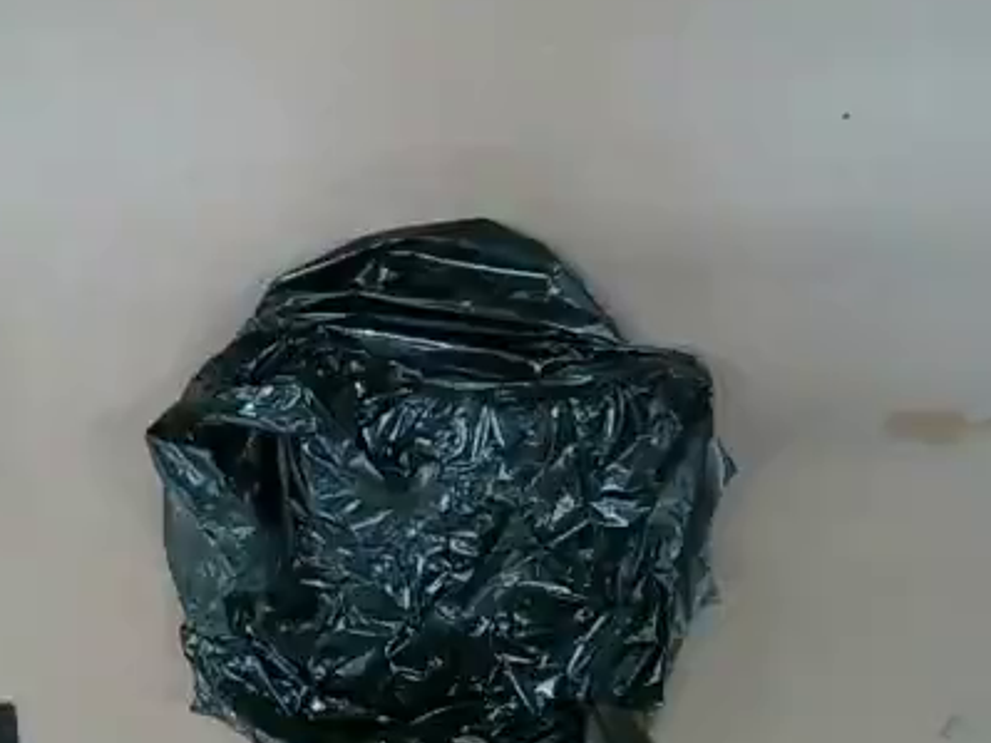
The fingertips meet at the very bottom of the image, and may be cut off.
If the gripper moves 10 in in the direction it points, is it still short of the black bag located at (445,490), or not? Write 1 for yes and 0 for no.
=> 1
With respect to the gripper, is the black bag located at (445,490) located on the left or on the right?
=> Right.
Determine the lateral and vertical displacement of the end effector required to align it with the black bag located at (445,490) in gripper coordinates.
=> Right by 2.1 in, down by 2.1 in.
